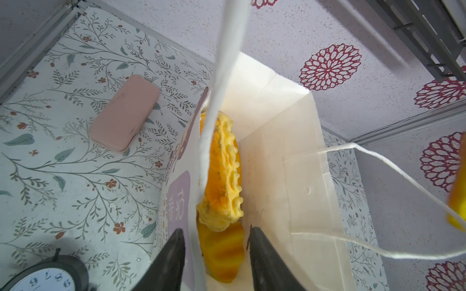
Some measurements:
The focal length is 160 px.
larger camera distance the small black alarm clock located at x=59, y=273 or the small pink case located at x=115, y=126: The small pink case.
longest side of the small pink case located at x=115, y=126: 16.3 cm.
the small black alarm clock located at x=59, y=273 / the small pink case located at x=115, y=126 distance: 21.7 cm.
